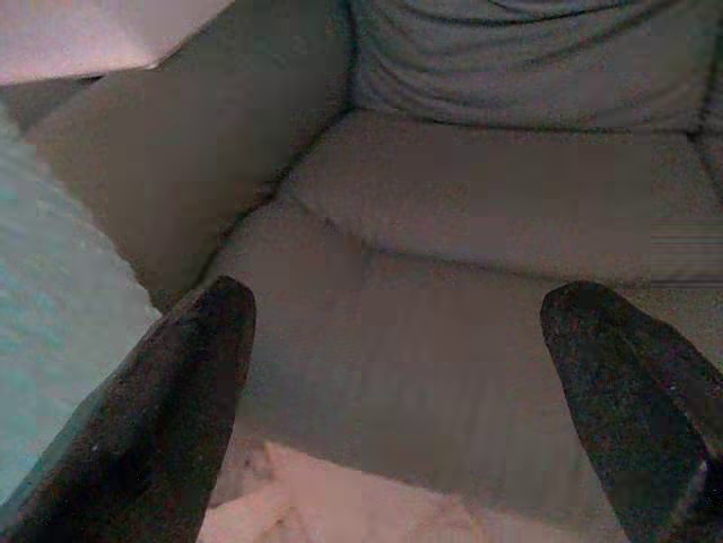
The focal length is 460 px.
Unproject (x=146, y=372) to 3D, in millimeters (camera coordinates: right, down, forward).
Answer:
(-31, 15, 65)

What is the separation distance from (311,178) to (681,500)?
1.756 ft

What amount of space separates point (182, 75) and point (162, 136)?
9.5cm

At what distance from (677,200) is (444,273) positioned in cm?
26.7

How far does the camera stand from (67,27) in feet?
1.587

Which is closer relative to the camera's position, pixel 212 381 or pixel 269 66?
pixel 212 381

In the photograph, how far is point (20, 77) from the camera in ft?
1.856

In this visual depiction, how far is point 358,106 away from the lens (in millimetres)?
687

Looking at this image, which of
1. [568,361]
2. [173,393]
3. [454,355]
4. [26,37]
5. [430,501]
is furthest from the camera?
[430,501]

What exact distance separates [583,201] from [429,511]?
0.496m

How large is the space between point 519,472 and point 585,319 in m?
0.320

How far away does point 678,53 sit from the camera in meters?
0.546

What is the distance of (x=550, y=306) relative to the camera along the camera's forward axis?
0.319ft

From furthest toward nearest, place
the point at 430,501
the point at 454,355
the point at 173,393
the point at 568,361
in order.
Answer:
1. the point at 430,501
2. the point at 454,355
3. the point at 568,361
4. the point at 173,393

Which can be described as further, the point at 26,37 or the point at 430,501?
the point at 430,501

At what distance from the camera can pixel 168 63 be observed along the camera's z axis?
1.687 feet

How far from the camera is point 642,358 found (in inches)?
2.70

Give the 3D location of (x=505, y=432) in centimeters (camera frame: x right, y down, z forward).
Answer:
(11.1, 13.0, 35.4)

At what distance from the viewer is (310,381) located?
398 millimetres

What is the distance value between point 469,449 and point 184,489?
339 mm

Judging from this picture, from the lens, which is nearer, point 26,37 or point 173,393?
point 173,393

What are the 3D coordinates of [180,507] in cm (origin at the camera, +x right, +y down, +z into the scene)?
(-2.7, 3.5, 6.6)

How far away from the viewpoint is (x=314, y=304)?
431 mm
